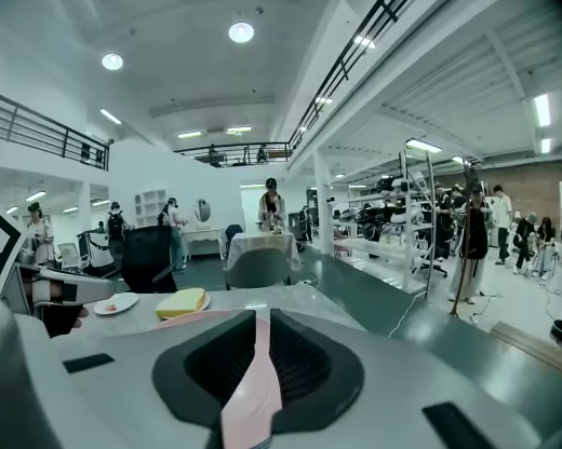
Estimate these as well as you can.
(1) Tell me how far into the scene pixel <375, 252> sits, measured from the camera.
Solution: 223.3 cm.
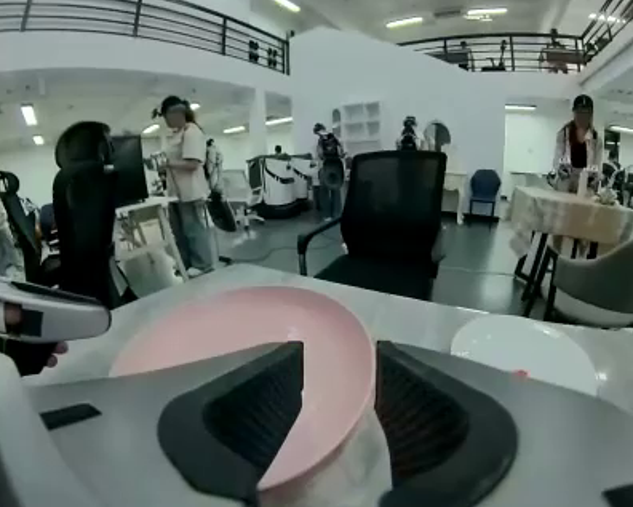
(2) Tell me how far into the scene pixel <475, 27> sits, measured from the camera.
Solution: 433.2 cm.
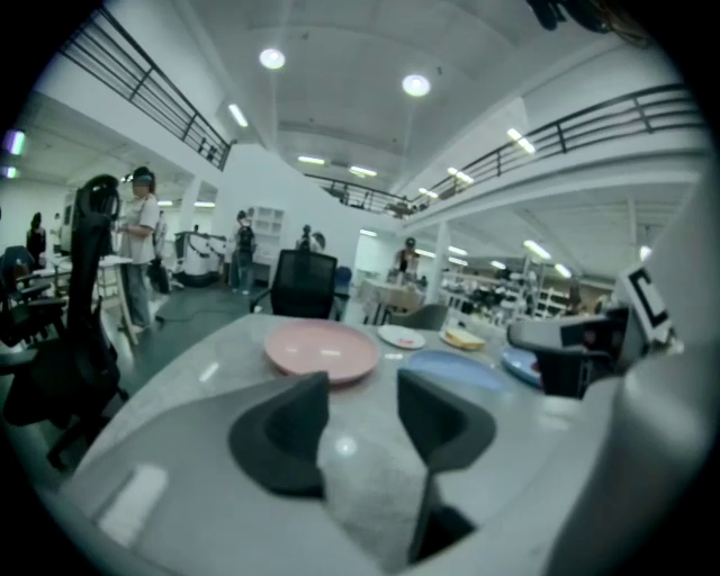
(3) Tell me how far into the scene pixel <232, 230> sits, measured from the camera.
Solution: 328.6 cm.
